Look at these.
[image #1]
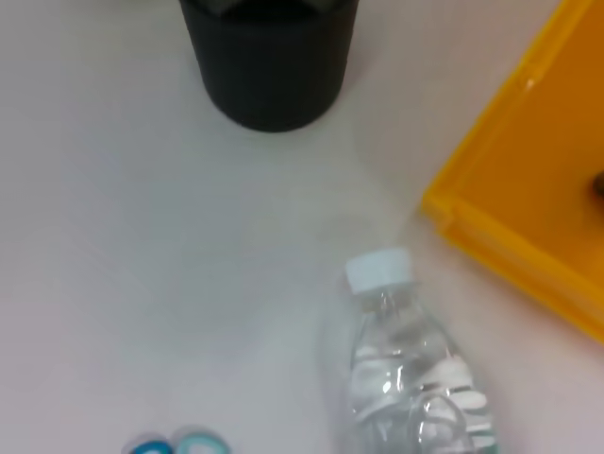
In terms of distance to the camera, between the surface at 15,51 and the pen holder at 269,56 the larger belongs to the surface at 15,51.
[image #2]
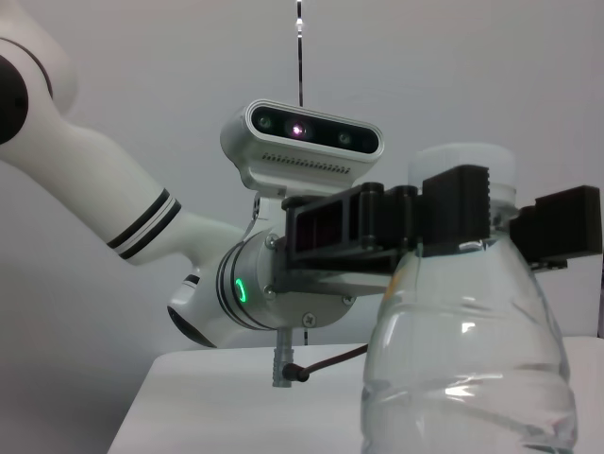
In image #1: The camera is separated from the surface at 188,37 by 325mm.
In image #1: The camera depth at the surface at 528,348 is 292mm.
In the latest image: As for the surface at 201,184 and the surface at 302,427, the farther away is the surface at 201,184.
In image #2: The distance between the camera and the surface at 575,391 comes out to 620mm.
